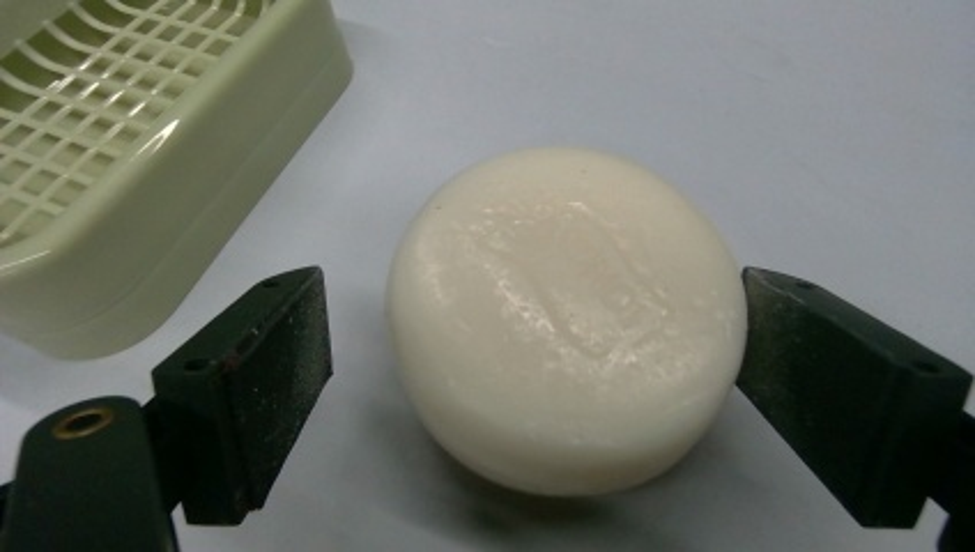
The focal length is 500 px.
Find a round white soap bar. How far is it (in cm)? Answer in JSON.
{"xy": [566, 293], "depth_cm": 8.4}
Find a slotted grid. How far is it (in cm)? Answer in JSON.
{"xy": [113, 60], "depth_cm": 14.3}
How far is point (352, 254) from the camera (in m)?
0.131
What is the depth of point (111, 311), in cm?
10.9
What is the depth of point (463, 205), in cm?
9.3
